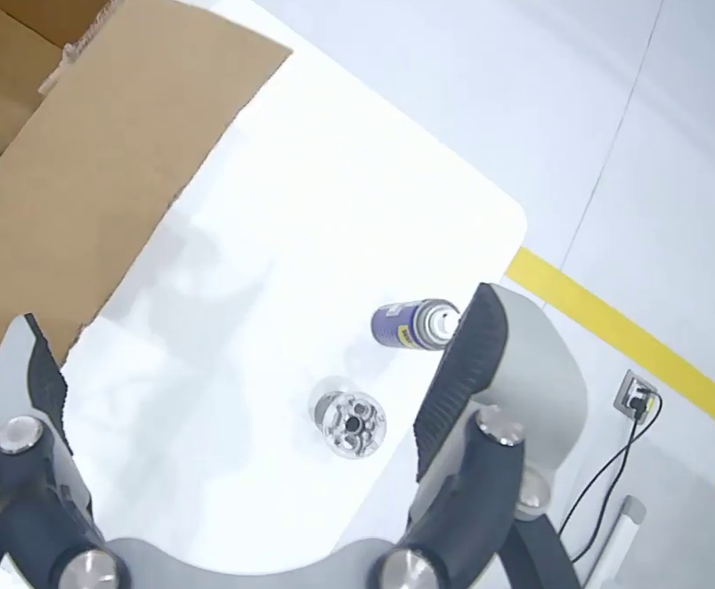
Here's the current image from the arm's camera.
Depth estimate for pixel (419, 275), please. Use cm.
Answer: 46.2 cm
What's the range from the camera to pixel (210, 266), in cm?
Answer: 39.7 cm
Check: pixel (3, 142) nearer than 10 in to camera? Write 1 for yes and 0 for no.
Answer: 0
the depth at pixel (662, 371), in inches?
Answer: 52.6 in
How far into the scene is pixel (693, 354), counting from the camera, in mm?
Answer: 1378 mm
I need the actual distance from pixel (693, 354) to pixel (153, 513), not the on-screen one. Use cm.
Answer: 151.3 cm
